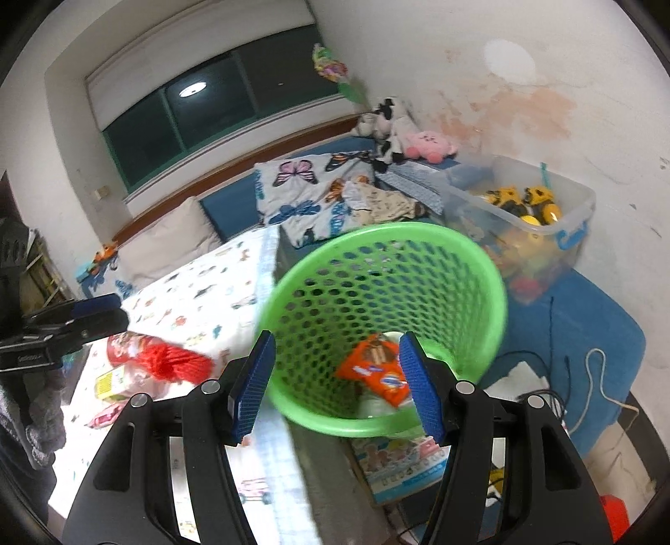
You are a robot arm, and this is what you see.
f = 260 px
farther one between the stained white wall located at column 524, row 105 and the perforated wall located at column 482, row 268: stained white wall
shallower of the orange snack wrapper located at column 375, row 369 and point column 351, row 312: orange snack wrapper located at column 375, row 369
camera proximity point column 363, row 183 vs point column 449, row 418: point column 449, row 418
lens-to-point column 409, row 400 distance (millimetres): 308
